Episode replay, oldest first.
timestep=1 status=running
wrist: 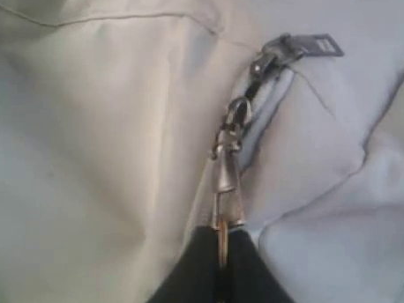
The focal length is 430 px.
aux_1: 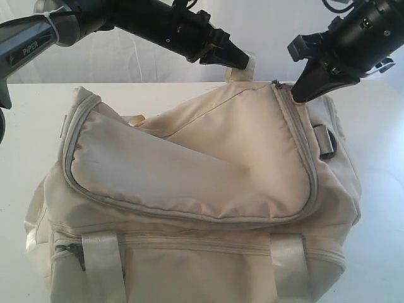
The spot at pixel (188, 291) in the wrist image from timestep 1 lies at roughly 0.084 meters from the camera.
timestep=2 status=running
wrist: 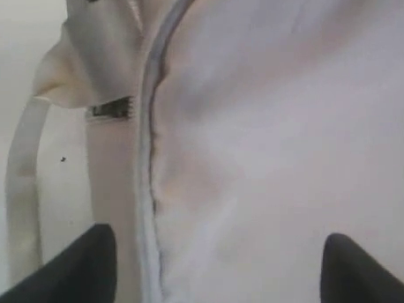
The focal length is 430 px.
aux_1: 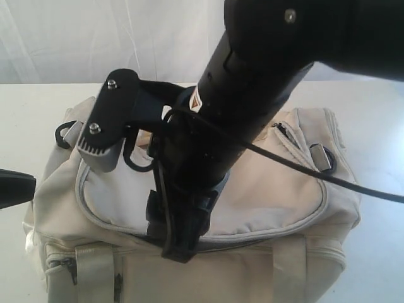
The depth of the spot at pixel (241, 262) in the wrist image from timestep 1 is 0.096 meters.
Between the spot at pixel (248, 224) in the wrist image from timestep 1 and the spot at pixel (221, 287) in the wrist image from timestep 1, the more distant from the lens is the spot at pixel (248, 224) in the wrist image from timestep 1.
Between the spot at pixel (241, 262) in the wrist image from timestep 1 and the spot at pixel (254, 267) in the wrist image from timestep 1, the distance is 0.003 meters.
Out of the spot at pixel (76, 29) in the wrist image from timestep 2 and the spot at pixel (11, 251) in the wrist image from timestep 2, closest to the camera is the spot at pixel (76, 29) in the wrist image from timestep 2.
